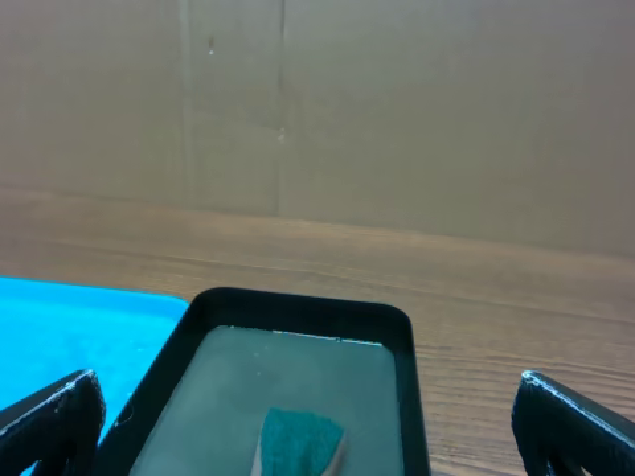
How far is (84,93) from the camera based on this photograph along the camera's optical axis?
62.6 centimetres

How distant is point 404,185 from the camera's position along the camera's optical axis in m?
0.60

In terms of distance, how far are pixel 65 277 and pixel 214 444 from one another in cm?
29.7

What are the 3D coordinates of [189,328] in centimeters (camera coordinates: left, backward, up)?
(10.8, -36.2, -7.7)

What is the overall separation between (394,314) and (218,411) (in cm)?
16.4

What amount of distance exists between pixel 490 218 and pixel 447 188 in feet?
0.24

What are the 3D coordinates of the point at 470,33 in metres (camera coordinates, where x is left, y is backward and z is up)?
(-0.184, -0.519, 0.247)

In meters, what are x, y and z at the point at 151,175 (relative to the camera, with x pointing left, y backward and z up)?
(0.259, -0.662, 0.098)

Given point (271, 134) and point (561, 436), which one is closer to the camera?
point (561, 436)

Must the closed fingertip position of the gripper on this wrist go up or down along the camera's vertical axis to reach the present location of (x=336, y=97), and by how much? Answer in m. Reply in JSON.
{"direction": "up", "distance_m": 0.222}

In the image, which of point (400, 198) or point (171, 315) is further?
point (400, 198)

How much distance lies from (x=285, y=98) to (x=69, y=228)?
1.140ft

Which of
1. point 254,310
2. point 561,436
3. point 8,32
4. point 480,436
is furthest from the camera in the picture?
point 8,32

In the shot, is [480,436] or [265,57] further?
[265,57]

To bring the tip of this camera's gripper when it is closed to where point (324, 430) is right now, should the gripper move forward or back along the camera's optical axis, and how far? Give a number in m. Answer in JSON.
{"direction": "forward", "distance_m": 0.194}

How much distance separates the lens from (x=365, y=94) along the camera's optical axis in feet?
1.85

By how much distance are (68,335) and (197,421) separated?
16.5 cm

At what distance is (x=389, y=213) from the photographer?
623mm

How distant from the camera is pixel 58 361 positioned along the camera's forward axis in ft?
1.14

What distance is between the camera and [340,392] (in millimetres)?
337

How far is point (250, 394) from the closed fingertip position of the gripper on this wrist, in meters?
0.25

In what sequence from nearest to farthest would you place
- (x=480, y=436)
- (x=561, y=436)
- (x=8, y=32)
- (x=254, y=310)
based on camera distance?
(x=561, y=436), (x=480, y=436), (x=254, y=310), (x=8, y=32)

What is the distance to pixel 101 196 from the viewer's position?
69.1 cm

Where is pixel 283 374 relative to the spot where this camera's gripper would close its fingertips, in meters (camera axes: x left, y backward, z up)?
(0.025, -0.254, -0.077)

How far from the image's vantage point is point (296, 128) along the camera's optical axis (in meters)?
0.60

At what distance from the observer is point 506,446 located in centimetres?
30.1

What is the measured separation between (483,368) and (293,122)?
39.4cm
